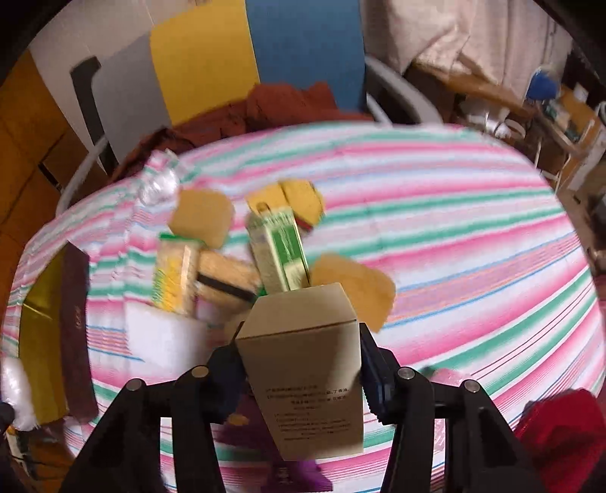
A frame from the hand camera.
Measured from the camera, the closer of point <344, 347> and point <498, 262> is point <344, 347>.
Measured from the camera, the closer of point <133, 351> and point <385, 316> is point <385, 316>.
Measured from the camera, the closer of point <433, 141> and point <386, 100> is point <433, 141>.
Point <147, 260> appears at a camera distance of 257 millimeters.
The distance of point <385, 316> from point <147, 260> is about 283 millimeters.
